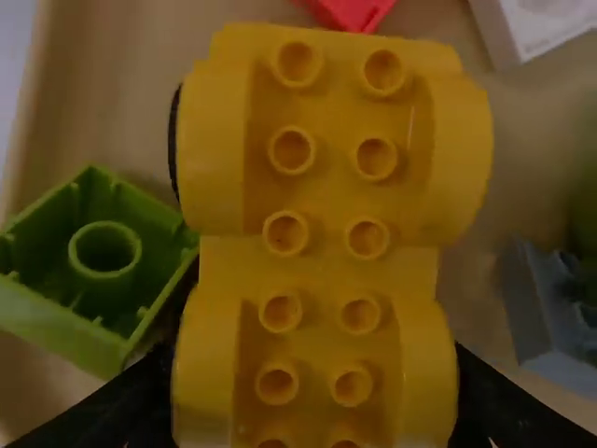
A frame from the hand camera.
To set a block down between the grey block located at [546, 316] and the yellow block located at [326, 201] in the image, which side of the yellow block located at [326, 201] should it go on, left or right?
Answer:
right
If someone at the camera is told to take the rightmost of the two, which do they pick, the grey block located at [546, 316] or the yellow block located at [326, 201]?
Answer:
the grey block
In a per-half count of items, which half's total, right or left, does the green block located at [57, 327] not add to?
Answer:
right
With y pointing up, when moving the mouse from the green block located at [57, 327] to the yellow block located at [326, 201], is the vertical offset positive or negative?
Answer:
positive
